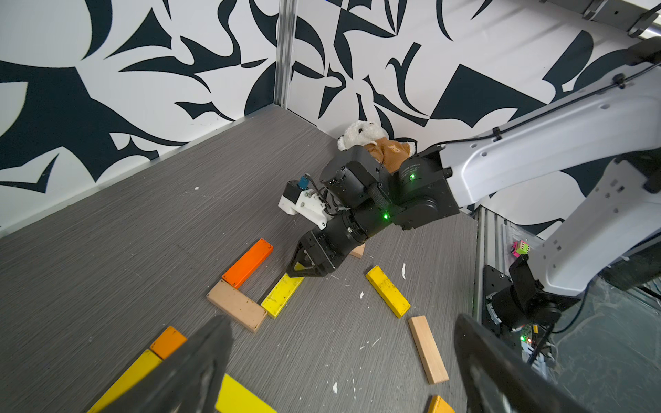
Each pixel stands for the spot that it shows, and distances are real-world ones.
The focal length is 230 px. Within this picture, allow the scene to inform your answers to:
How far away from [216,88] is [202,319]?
0.515 m

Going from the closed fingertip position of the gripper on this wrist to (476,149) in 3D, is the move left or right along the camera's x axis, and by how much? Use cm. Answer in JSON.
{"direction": "right", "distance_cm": 15.2}

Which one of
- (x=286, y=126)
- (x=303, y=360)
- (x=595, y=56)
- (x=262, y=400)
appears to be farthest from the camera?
(x=286, y=126)

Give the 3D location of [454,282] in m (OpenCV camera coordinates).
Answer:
(0.257, 0.169, 0.501)

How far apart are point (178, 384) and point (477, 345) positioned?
9.5 centimetres

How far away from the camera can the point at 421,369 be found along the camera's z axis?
0.371 m

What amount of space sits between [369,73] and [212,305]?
2.114ft

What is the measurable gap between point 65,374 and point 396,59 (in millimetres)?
795

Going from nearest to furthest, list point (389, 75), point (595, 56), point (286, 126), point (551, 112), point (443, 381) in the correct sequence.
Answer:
point (551, 112), point (443, 381), point (595, 56), point (389, 75), point (286, 126)

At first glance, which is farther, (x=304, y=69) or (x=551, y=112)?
(x=304, y=69)

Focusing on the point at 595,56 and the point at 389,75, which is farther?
the point at 389,75

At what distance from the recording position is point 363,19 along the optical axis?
23.63 inches

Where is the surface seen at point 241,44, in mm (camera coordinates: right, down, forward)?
(-248, -377, 602)

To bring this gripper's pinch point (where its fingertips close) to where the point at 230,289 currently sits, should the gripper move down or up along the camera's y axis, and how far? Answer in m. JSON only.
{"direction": "down", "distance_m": 0.082}

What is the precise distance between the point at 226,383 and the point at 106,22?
0.528m

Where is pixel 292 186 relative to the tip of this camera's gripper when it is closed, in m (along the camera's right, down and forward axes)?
(-0.070, -0.068, 0.269)

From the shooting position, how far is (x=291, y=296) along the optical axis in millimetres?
389

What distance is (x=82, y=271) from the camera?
0.336m

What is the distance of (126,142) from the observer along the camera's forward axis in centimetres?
46.3

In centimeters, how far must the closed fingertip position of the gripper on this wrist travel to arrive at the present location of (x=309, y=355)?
30.2

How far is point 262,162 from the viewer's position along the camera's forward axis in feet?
1.927

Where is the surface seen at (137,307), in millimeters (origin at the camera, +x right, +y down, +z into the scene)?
(-282, 144, 325)

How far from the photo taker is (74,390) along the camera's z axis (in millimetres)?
261

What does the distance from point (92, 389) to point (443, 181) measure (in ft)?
1.504

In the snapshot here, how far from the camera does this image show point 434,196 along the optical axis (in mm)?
270

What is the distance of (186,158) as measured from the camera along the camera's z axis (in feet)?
1.735

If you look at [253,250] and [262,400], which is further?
[253,250]
